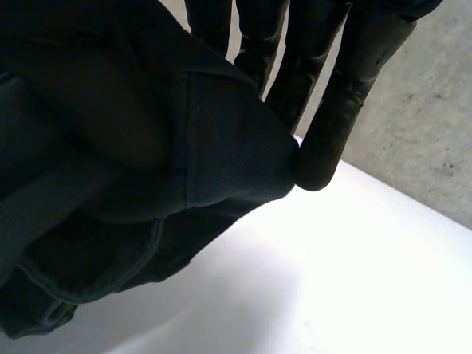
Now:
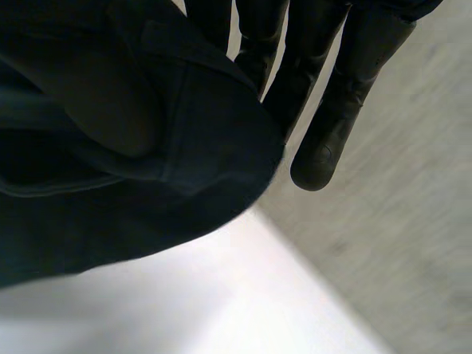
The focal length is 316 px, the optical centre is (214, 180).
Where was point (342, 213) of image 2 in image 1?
[442, 130]
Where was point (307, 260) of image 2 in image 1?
[412, 194]
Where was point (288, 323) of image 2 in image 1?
[427, 256]
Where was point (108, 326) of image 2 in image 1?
[255, 287]
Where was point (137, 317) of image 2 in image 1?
[279, 273]
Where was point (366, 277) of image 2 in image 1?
out of view
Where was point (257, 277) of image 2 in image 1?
[372, 217]
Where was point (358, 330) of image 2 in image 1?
out of view
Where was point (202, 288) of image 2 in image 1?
[327, 235]
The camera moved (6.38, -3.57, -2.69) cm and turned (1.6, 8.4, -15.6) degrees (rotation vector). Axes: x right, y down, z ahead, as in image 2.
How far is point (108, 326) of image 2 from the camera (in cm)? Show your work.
In image 1: (255, 287)
Lens distortion: small
Corrected for the turn = (255, 287) rotated by (-1.6, -8.4, 15.6) degrees = (178, 298)
Shift in x = 178 - 108 = 70 px
Pixels from centre = 178 - 214 = -36 px
Depth = (focal length * move right - pixels from centre * move ahead) / shift = (316 * 6.38 - (-36) * (-2.69)) / 70 = (2016.08 - 96.84) / 70 = 1919.24 / 70 = 27.4 cm
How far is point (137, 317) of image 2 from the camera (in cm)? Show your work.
In image 1: (279, 273)
Lens distortion: small
Corrected for the turn = (279, 273) rotated by (-1.6, -8.4, 15.6) degrees = (204, 289)
Shift in x = 204 - 137 = 67 px
Pixels from centre = 204 - 214 = -10 px
Depth = (focal length * move right - pixels from centre * move ahead) / shift = (316 * 6.38 - (-10) * (-2.69)) / 67 = (2016.08 - 26.9) / 67 = 1989.18 / 67 = 29.7 cm
